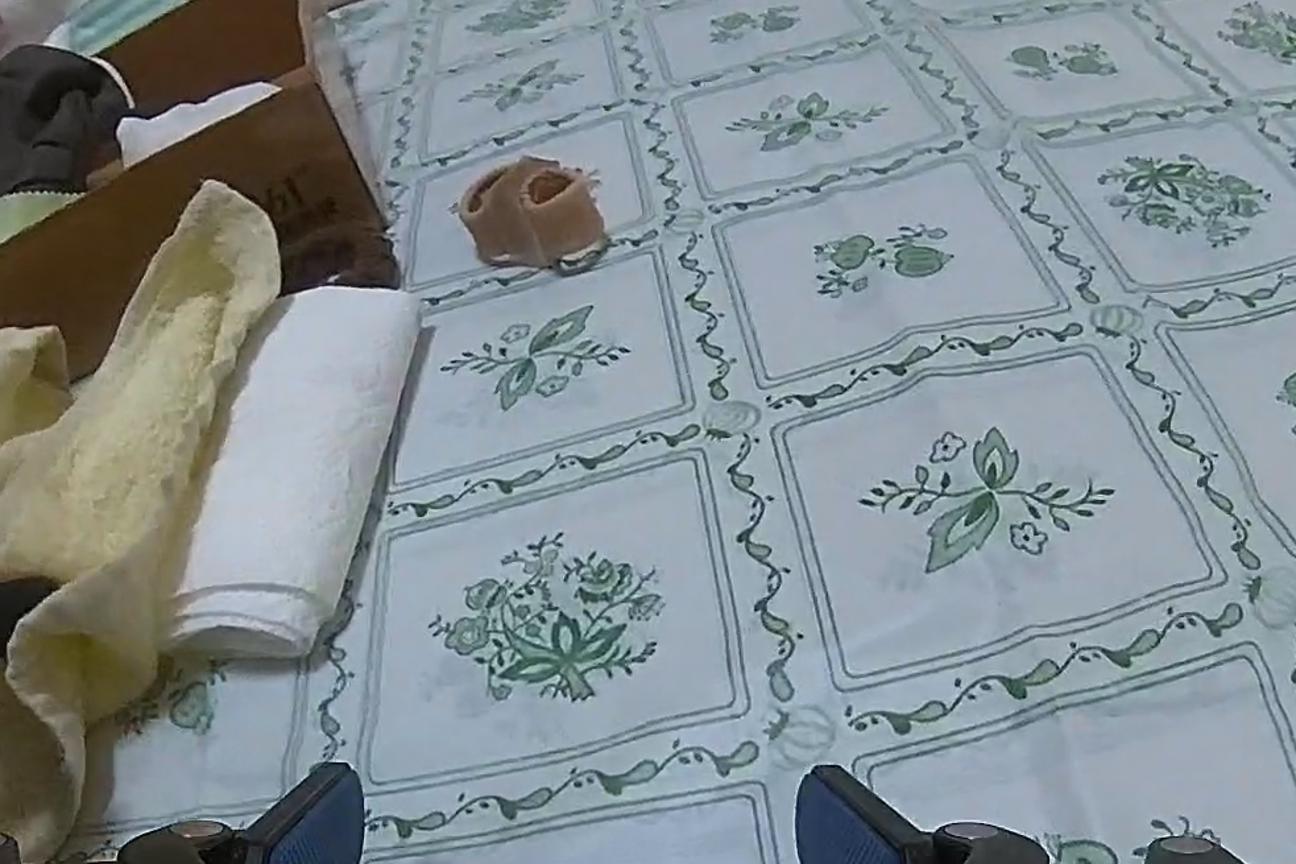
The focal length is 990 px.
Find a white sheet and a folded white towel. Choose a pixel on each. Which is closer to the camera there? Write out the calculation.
White sheet: at (978, 479), depth ~ 19.9 cm
Folded white towel: at (307, 479), depth ~ 23.7 cm
Comparison: 19.9 < 23.7
Answer: white sheet
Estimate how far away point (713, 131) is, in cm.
31.4
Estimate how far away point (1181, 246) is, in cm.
22.1
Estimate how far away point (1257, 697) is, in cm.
15.1
